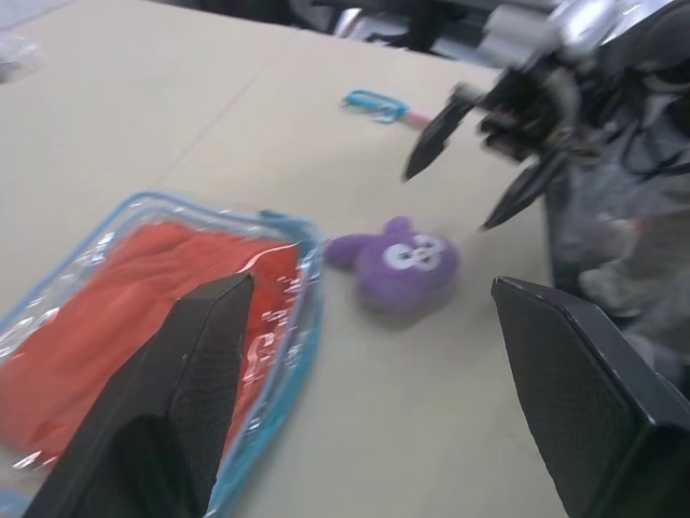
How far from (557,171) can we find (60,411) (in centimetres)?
37.0

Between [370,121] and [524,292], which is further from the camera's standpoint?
[370,121]

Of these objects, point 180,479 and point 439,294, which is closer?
point 180,479

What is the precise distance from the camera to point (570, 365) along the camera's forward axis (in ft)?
0.228

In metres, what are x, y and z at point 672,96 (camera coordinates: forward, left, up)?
(0.295, -0.230, 0.116)

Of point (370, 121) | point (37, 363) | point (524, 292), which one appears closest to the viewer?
point (524, 292)

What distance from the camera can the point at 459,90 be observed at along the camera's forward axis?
0.339 meters

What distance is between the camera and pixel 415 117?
21.95 inches

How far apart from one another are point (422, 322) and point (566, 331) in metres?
0.272

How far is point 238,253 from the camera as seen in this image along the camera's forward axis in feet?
1.123

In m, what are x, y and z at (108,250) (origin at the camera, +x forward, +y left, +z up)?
(0.360, 0.201, 0.009)

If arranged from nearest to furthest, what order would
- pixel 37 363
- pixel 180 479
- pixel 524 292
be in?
pixel 180 479 < pixel 524 292 < pixel 37 363

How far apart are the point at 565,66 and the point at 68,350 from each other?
0.367 m

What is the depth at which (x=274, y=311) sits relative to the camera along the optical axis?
0.299m

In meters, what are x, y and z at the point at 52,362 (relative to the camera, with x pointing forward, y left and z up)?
(0.272, 0.190, -0.066)

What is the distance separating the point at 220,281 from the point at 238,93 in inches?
22.07

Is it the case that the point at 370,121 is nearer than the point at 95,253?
No

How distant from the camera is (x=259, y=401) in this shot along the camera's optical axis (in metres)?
0.257

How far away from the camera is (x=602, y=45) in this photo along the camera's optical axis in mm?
252

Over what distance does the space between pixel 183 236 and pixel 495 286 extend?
308 mm

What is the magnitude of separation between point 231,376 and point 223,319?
0.037ft

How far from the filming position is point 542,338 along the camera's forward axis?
7.8 cm

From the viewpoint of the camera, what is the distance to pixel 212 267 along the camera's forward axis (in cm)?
33.1
